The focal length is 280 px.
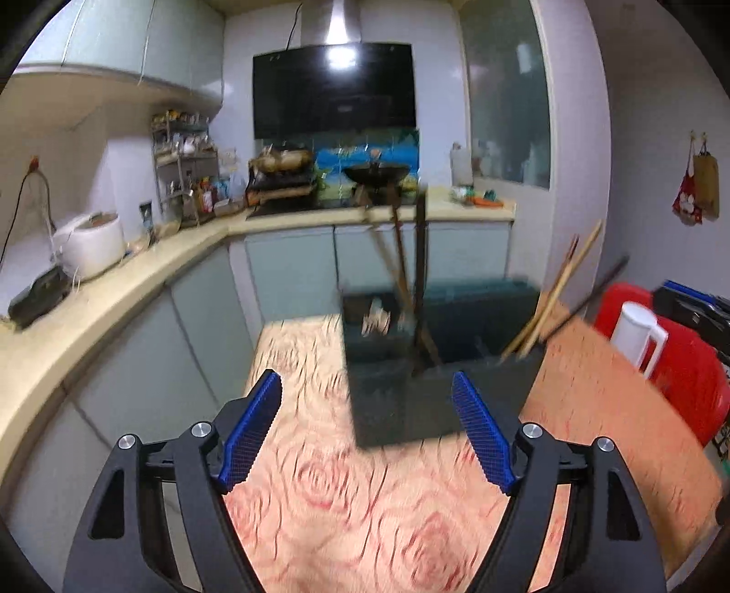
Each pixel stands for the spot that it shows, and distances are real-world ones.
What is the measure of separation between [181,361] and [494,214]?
4.089ft

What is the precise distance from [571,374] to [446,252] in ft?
2.707

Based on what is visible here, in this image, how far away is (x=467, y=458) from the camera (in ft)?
0.865

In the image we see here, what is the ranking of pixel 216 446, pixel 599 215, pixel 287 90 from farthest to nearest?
pixel 287 90, pixel 599 215, pixel 216 446

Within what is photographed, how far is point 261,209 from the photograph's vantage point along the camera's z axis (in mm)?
1226

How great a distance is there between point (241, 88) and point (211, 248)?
1.070 m

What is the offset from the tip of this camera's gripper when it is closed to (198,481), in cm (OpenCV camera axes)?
(-4.1, 1.0, -8.0)

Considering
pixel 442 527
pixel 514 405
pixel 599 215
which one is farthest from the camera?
pixel 599 215

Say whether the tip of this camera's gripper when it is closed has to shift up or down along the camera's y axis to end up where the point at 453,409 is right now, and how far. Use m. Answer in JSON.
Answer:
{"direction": "down", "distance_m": 0.076}

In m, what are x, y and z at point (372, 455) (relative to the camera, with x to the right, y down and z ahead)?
(0.009, 0.170, 0.280)

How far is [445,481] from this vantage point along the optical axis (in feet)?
0.798

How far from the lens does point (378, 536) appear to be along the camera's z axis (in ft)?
0.636

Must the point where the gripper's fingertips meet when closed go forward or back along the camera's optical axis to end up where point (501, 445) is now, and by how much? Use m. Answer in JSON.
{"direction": "back", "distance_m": 0.062}

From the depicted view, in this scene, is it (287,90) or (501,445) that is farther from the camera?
(287,90)

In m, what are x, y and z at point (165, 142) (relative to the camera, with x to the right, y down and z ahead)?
(-0.908, -0.735, 0.886)

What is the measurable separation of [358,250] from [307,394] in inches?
31.35

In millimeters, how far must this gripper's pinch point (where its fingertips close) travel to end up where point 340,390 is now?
263

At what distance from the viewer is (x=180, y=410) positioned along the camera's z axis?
63.1 centimetres

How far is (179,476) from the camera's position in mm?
51

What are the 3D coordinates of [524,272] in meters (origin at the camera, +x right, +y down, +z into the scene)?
(0.656, -0.124, 1.015)

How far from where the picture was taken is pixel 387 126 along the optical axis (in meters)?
1.246

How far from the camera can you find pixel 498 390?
261 mm

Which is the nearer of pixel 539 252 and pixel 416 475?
pixel 416 475

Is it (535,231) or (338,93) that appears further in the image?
(338,93)

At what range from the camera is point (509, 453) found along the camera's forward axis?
0.213ft

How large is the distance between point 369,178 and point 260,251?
0.549 metres

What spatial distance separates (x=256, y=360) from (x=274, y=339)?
0.064 m
